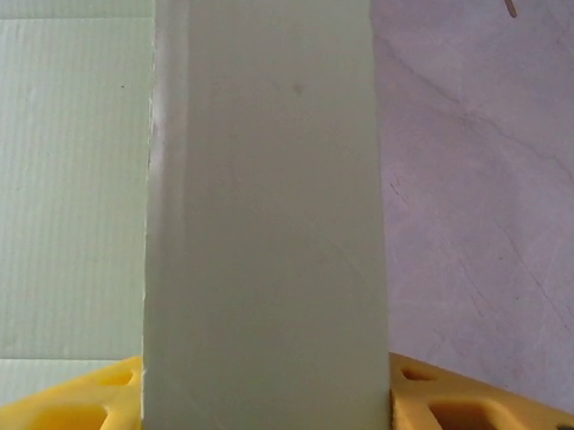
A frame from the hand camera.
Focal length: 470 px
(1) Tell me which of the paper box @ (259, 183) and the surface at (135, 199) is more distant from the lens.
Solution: The surface at (135, 199)
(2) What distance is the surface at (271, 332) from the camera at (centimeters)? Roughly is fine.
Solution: 7 cm
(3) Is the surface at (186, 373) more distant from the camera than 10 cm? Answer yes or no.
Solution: No
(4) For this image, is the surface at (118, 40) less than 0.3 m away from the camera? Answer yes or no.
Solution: Yes
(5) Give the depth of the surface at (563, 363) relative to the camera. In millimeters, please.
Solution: 225 mm
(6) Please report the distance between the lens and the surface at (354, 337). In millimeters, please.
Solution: 73 mm
